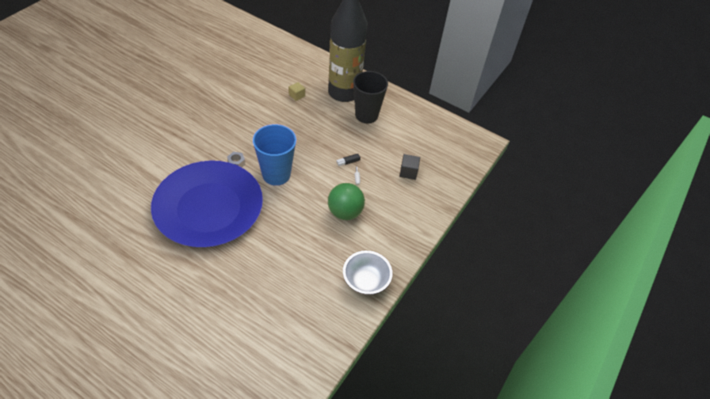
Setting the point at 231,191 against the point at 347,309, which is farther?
the point at 231,191

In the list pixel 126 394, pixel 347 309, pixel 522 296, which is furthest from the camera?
pixel 522 296

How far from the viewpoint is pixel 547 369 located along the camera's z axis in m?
1.106

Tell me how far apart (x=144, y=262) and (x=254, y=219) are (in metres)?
0.207

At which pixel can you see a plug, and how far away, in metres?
(349, 159), 1.182 metres

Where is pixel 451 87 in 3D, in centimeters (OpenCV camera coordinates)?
(43.3, -50.5, 256.4)

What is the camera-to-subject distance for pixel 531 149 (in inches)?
98.08

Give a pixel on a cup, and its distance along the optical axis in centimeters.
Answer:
(275, 144), 113.5 centimeters

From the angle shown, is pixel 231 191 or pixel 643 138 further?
pixel 643 138

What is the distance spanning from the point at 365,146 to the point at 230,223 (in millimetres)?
338

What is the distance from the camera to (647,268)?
0.790 metres

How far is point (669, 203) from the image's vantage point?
86.7cm

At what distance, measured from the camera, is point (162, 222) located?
1.047 m

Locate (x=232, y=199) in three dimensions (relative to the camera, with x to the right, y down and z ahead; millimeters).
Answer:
(-238, -1, 1109)

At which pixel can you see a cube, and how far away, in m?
(410, 166), 1.152 m

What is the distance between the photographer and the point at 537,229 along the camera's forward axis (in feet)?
7.297

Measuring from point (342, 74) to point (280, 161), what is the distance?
0.942ft

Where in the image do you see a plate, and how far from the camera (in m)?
(206, 203), 1.097 m

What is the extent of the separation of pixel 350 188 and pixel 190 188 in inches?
12.56

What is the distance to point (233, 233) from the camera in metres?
1.046

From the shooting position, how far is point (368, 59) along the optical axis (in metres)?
2.787
